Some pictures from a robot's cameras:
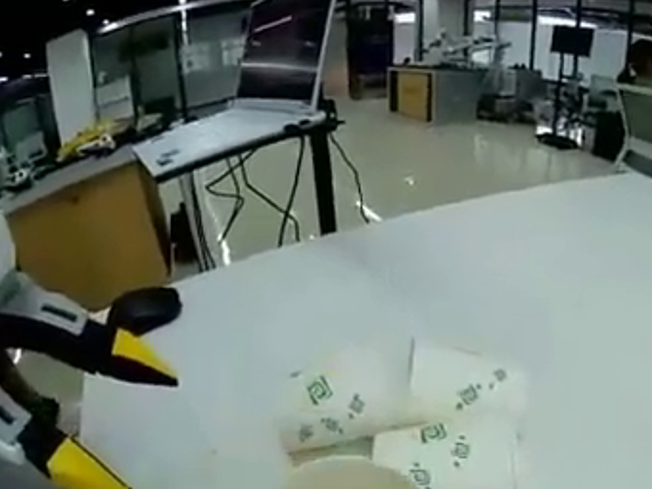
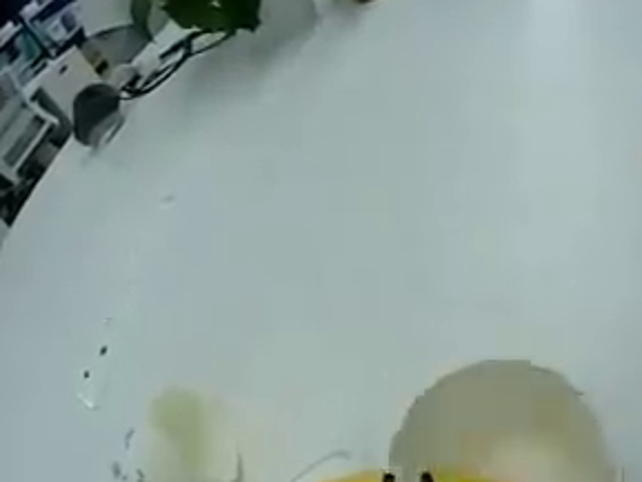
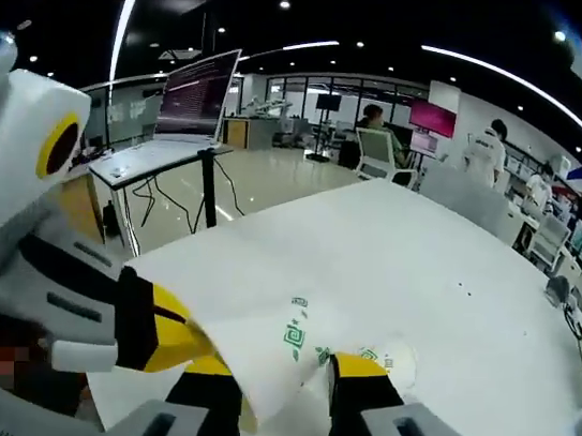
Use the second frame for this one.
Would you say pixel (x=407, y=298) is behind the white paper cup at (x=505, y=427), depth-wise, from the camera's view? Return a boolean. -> True
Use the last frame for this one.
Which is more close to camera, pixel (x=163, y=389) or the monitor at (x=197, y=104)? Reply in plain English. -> I'd say pixel (x=163, y=389).
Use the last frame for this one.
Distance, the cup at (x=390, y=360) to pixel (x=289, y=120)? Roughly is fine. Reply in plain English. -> Around 5.01m.
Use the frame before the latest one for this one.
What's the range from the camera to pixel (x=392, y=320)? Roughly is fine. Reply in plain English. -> 0.31m or so.
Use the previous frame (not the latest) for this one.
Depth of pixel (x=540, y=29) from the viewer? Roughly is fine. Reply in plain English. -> Roughly 0.44m.
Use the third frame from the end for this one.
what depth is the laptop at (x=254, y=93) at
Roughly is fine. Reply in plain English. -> Approximately 0.74m.
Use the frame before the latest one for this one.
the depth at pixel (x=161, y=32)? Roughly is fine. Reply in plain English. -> I'd estimate 1.24m.
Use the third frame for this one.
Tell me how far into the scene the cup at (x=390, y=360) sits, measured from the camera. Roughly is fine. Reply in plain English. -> It's about 0.17m away.
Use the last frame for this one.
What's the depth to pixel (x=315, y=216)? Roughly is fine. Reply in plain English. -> Maybe 0.57m.
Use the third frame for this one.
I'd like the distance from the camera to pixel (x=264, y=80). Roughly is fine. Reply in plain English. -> About 5.13m from the camera.
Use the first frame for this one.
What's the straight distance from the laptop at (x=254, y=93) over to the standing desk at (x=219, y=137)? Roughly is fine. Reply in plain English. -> Around 0.19m.
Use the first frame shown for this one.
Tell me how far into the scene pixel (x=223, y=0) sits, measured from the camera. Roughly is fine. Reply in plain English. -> The depth is 4.97m.
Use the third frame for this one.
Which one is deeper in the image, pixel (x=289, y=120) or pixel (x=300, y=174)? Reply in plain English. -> Pixel (x=289, y=120) is the farther one.
